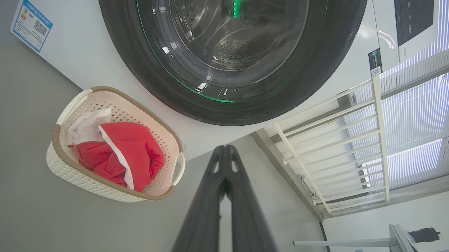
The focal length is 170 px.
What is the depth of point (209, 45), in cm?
41.1
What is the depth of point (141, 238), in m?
0.445
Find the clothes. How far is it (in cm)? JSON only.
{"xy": [126, 150], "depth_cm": 38.3}
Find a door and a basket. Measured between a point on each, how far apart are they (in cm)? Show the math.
Door: at (316, 69), depth ≈ 35.1 cm
Basket: at (87, 180), depth ≈ 33.2 cm
Offset across the image ≈ 51.3 cm
Depth offset = 35.1 − 33.2 = 1.9 cm
Distance = √(offset across the image² + depth offset²) = √(51.3² + 1.9²) = 51.3 cm
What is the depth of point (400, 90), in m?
1.284
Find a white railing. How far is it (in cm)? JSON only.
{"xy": [381, 140], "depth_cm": 156.1}
